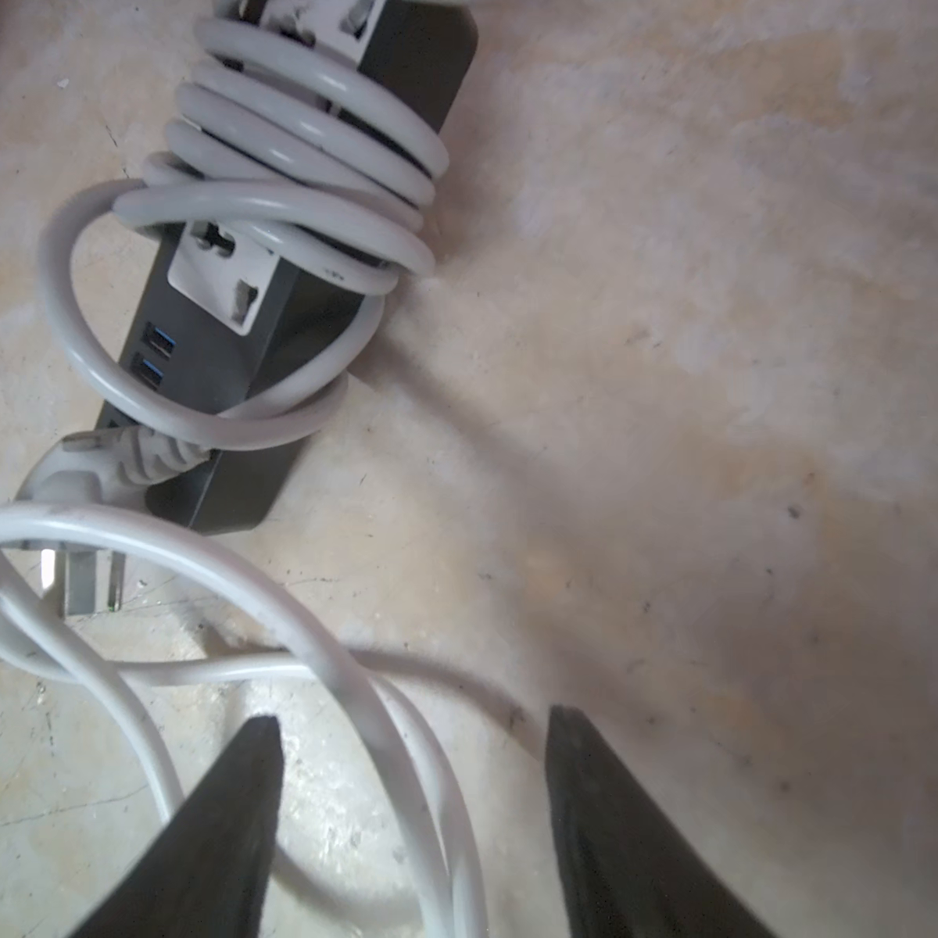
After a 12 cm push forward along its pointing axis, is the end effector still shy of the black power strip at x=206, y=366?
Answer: no
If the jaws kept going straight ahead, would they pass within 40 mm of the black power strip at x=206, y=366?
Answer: no
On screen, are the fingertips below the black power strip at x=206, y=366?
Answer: yes
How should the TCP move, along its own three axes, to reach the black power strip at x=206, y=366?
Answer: 5.6 cm to the left, 4.5 cm up and 7.7 cm forward
